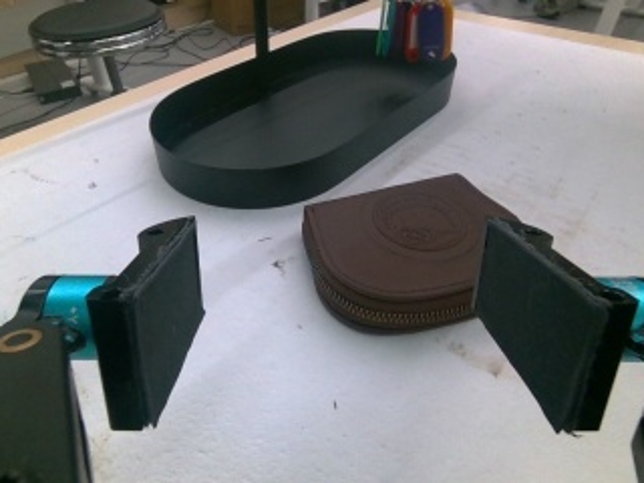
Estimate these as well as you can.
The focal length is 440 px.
[request] At what distance from the camera does the brown pouch at (411, 250) appear?
A. 0.12 meters
B. 0.67 meters
C. 0.21 meters
D. 0.37 meters
[reply] C. 0.21 meters
[request] What's the camera's distance to the white mat at (638, 151)?
A. 0.34 meters
B. 0.17 meters
C. 0.08 meters
D. 0.68 meters
[reply] A. 0.34 meters
[request] Estimate how far the brown pouch at (411, 250) lies from the white mat at (638, 151) in the physical scene.
A. 0.05 meters
B. 0.24 meters
C. 0.14 meters
D. 0.08 meters
[reply] B. 0.24 meters
[request] What depth would a depth sensor at the camera report for point (125, 117)?
A. 0.37 meters
B. 1.69 meters
C. 0.79 meters
[reply] A. 0.37 meters
[request] From the camera's point of view, is point (55, 43) or point (341, 325) farther away?
A. point (341, 325)
B. point (55, 43)
[reply] B. point (55, 43)
[request] Give me the range from the camera to point (73, 258).
A. 0.36 meters
B. 0.24 meters
[reply] B. 0.24 meters
